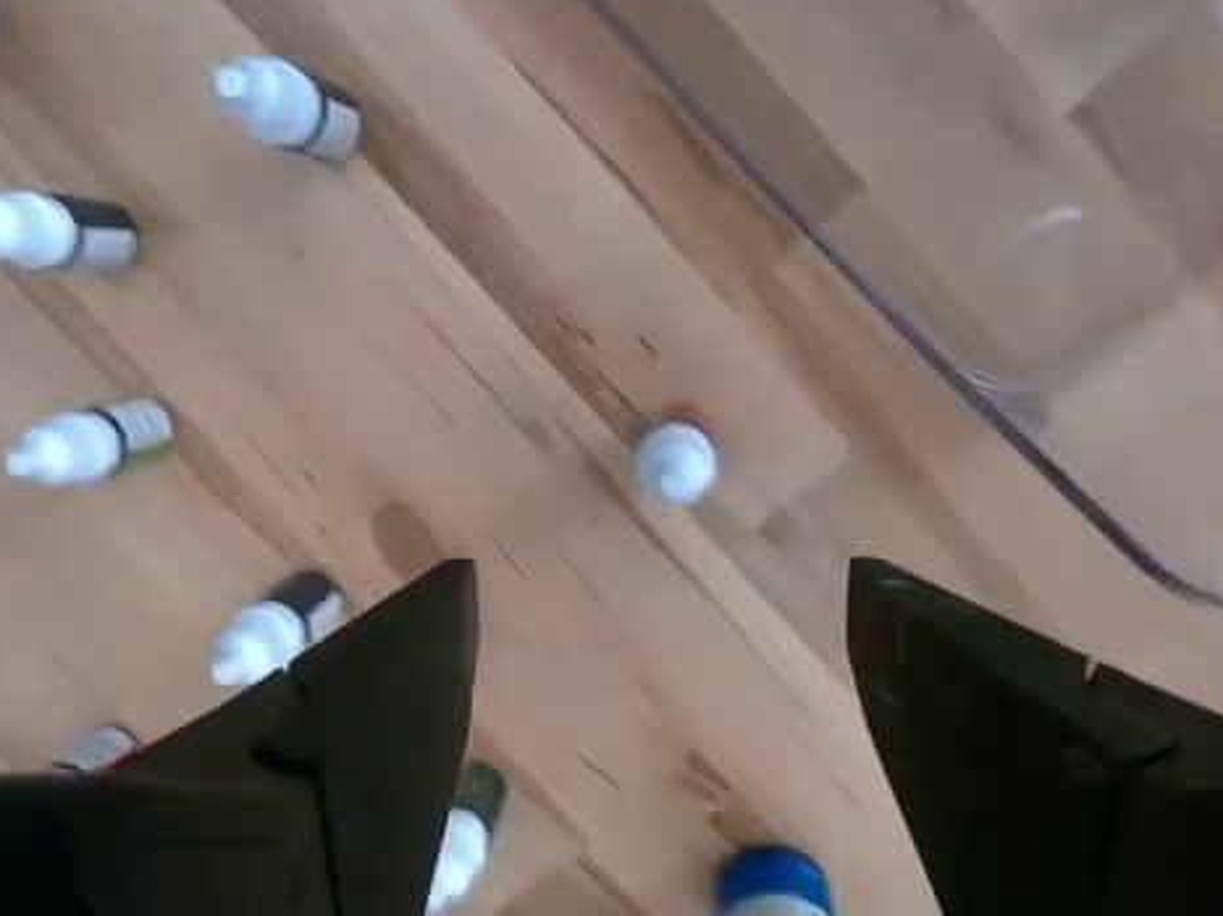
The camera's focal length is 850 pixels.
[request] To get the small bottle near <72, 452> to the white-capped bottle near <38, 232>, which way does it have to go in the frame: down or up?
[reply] Up.
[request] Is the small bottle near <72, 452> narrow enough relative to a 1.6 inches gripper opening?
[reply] Yes.
